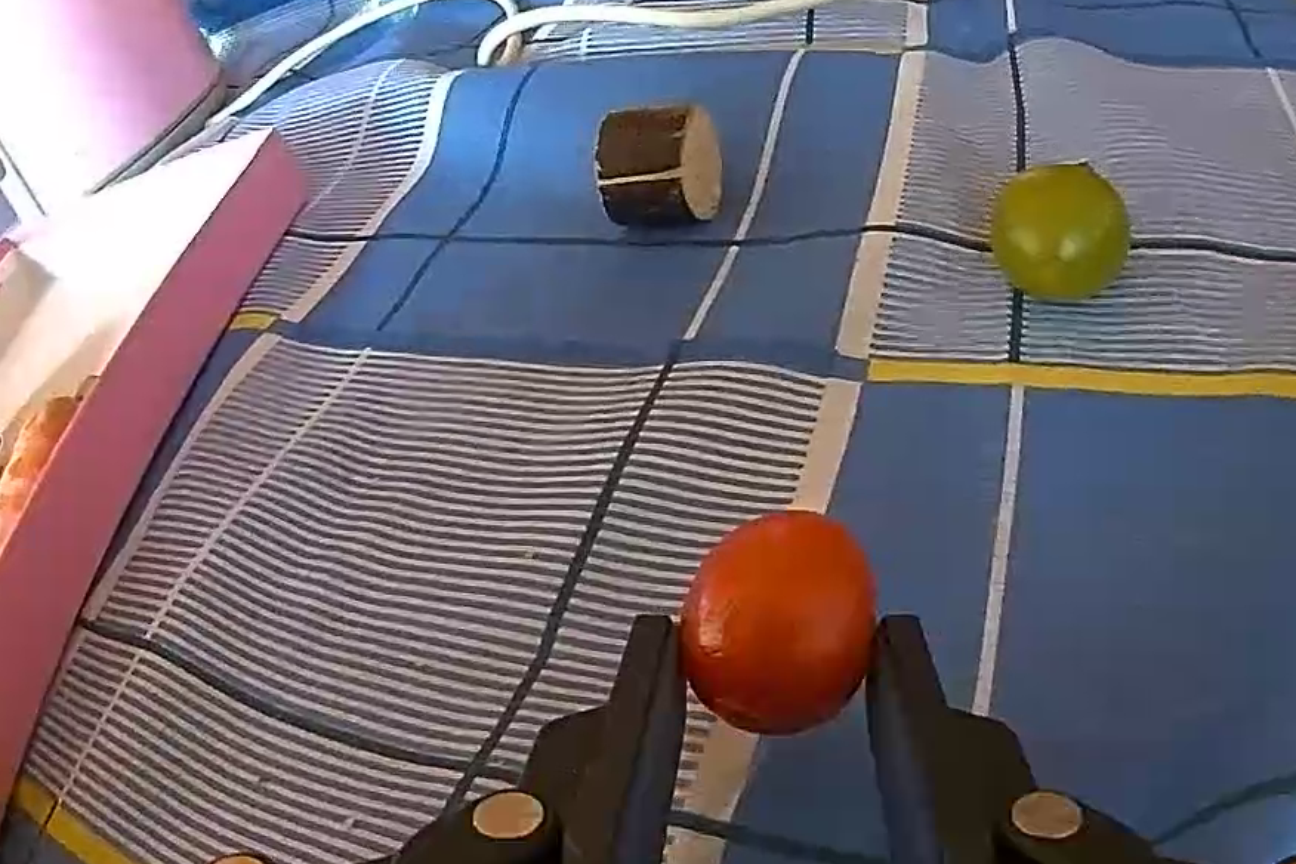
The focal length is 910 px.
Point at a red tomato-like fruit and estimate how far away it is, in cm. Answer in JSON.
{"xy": [777, 622], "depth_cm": 10.9}
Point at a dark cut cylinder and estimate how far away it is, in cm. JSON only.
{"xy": [656, 164], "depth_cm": 23.7}
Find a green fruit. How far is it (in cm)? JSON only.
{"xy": [1061, 233], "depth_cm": 19.6}
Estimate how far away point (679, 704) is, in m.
0.107
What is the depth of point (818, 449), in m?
0.189
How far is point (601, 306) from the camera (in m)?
0.236
